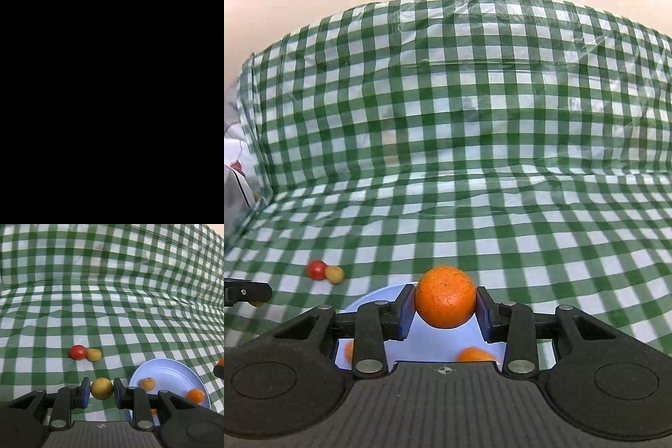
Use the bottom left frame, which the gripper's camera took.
Depth to the red fruit seen at (78,352), please.
Answer:
About 28.0 cm from the camera.
What is the Euclidean distance between the small brownish-orange fruit seen at (148,383) and the green checked cloth seen at (47,324)?
Answer:
They're about 25.7 cm apart.
What is the distance between the red fruit seen at (78,352) and the small yellow fruit seen at (101,388), measured point to point?
Answer:
Looks like 16.3 cm.
Depth of the green checked cloth seen at (47,324) from the viewer?
Answer:
It's roughly 32.3 cm from the lens.
Need the camera-distance difference: the spot at (220,318) minus the small brownish-orange fruit seen at (148,383).
Answer:
38.8 cm.
please estimate depth for the small yellow fruit seen at (101,388)
Answer:
Around 12.7 cm.
Compute the depth of the pale blue plate seen at (168,371) in camera coordinates.
Answer:
The depth is 30.7 cm.
